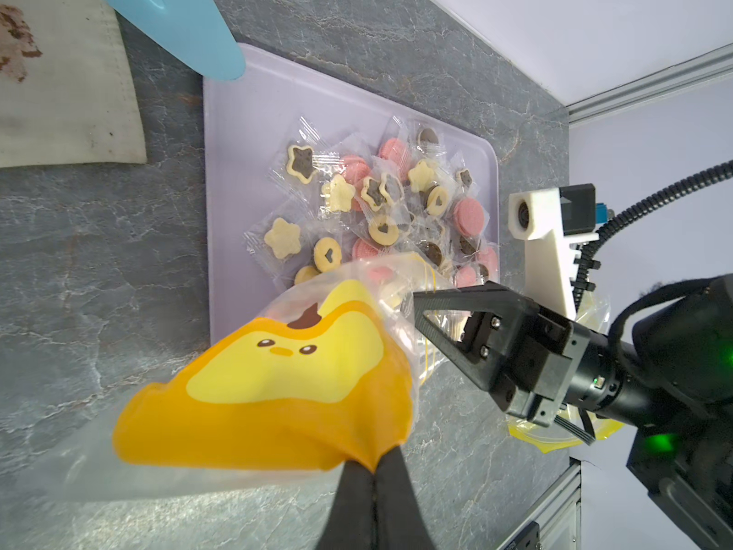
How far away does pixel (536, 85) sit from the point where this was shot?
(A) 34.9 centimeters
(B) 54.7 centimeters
B
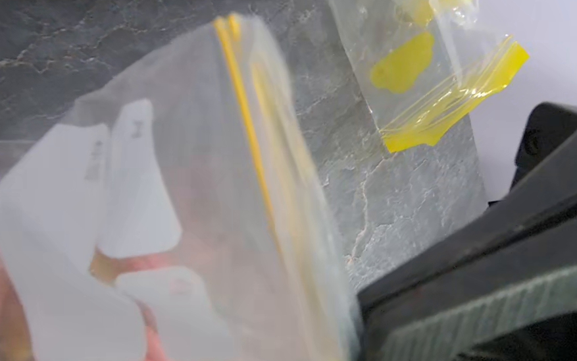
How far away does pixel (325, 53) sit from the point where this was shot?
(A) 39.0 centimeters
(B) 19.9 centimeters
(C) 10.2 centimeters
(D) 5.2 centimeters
A
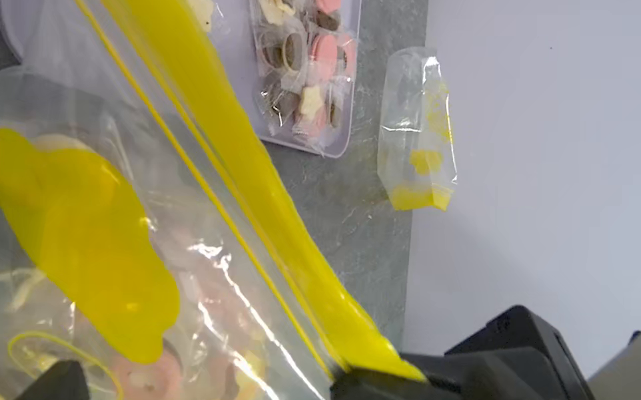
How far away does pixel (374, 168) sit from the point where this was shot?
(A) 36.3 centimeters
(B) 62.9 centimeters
B
